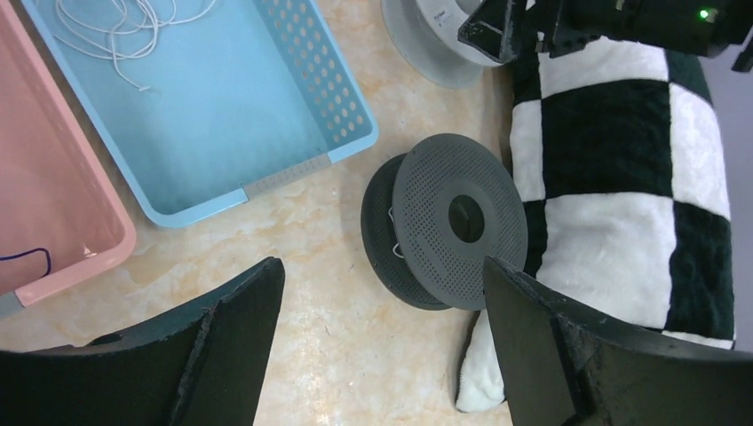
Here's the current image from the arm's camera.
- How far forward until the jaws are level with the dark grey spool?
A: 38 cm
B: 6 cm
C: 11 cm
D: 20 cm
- D
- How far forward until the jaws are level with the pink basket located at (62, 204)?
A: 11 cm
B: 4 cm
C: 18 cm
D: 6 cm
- A
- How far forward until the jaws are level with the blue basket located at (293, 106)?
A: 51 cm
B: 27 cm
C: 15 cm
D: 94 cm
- B
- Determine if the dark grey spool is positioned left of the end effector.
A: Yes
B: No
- B
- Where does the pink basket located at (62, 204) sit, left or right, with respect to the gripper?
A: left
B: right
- A
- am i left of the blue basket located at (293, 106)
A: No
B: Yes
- A
